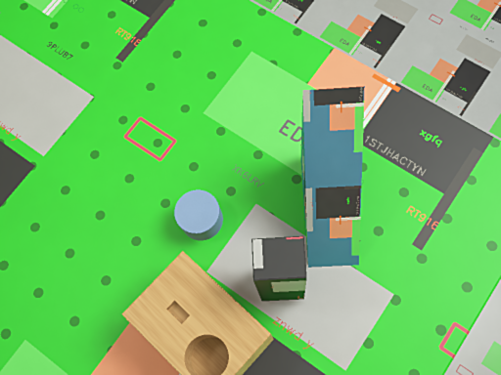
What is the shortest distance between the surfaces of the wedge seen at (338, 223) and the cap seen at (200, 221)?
0.073 meters

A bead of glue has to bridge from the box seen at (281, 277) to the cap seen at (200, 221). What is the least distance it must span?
0.049 meters

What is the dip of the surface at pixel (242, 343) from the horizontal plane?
0 deg

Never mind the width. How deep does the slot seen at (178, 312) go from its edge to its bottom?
0.007 meters

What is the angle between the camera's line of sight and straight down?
19 deg

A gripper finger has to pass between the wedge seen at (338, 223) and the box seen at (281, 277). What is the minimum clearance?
0.005 meters

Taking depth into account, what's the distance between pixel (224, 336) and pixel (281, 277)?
0.076 meters

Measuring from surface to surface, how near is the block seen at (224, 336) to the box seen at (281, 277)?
0.016 meters

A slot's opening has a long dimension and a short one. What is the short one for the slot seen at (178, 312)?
0.009 meters

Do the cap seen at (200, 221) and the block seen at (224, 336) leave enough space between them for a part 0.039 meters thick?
nope

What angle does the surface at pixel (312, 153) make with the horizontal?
52 deg

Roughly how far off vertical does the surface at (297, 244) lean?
89 deg

